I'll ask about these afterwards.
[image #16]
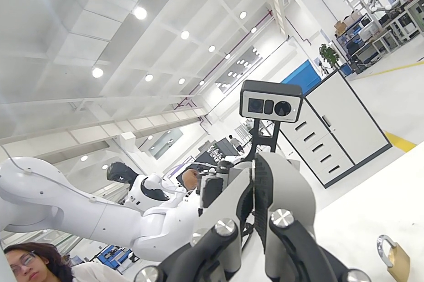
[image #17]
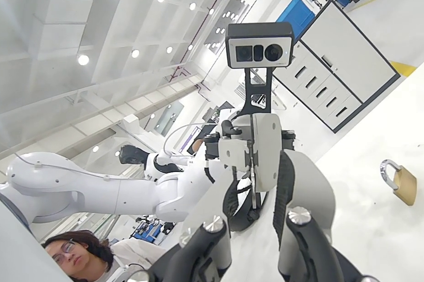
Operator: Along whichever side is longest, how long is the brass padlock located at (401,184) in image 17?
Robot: 6.3 cm.
